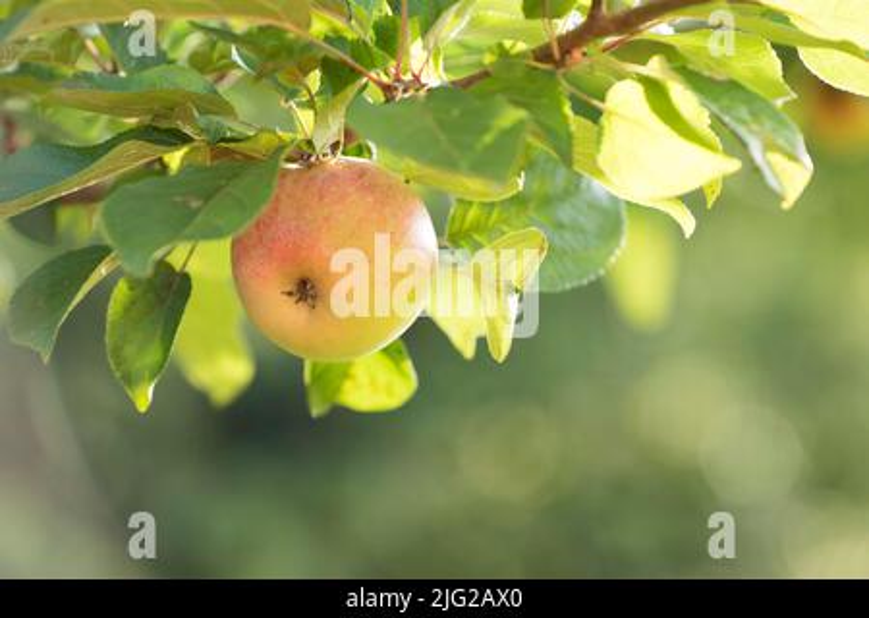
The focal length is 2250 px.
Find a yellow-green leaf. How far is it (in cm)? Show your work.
Location: (657, 143)
Edge pixels: (605, 111), (717, 178)
Span in pixels = √((717 − 605)² + (178 − 111)²) = 131 px
True span ≈ 4.4 cm
Distance = focal length × true span / span in pixels = 2250 × 4.4 / 131 = 75.6 cm
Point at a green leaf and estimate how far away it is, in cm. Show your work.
Location: (141, 93)
Edge pixels: (51, 91), (230, 105)
Span in pixels = √((230 − 51)² + (105 − 91)²) = 180 px
True span ≈ 6.4 cm
Distance = focal length × true span / span in pixels = 2250 × 6.4 / 180 = 80.0 cm
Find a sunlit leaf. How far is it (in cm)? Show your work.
Location: (186, 207)
Edge pixels: (107, 236), (277, 174)
Span in pixels = √((277 − 107)² + (236 − 174)²) = 181 px
True span ≈ 5.9 cm
Distance = focal length × true span / span in pixels = 2250 × 5.9 / 181 = 73.3 cm
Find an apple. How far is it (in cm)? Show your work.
Location: (336, 259)
Edge pixels: (269, 337), (404, 184)
Span in pixels = √((404 − 269)² + (337 − 184)²) = 204 px
True span ≈ 7.3 cm
Distance = focal length × true span / span in pixels = 2250 × 7.3 / 204 = 80.5 cm
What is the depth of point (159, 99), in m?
0.799
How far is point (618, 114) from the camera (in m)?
0.766
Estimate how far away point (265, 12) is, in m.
0.788
